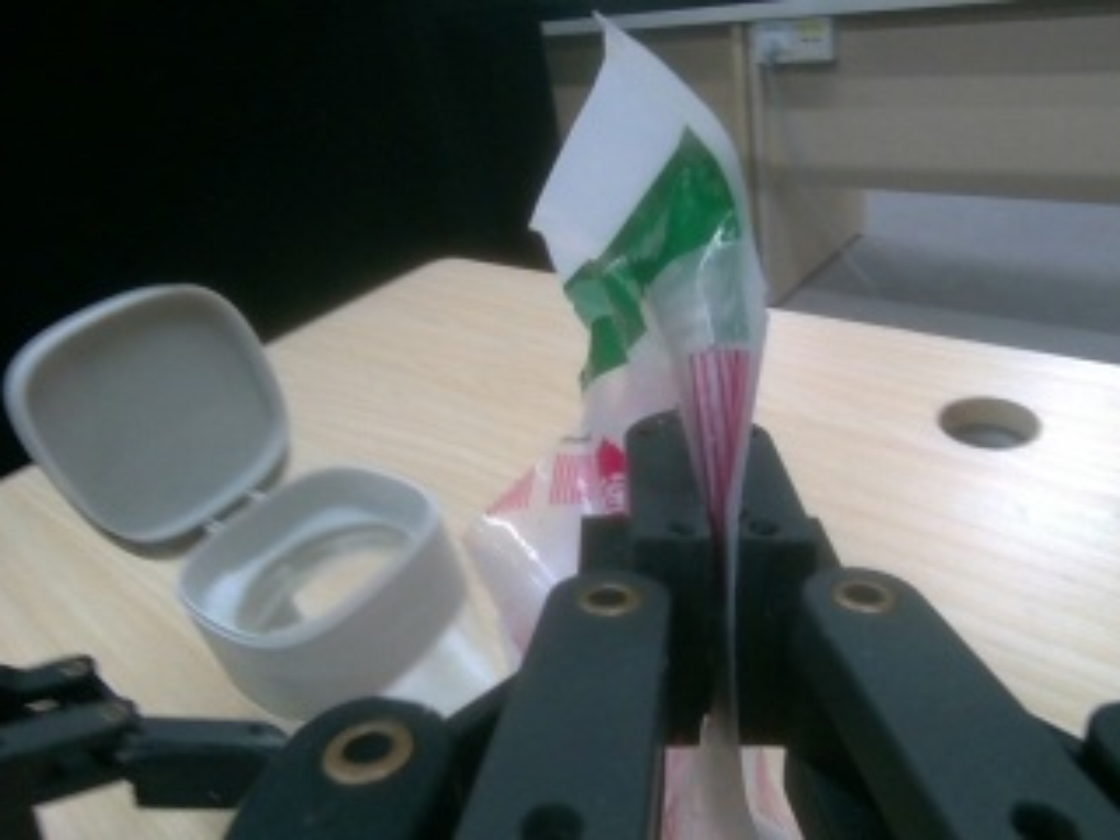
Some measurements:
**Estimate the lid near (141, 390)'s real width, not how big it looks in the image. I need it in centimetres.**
about 7.5 centimetres

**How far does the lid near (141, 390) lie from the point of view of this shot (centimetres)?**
about 24.1 centimetres

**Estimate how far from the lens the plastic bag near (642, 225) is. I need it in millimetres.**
about 115 millimetres

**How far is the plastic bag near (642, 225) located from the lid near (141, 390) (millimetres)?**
about 201 millimetres

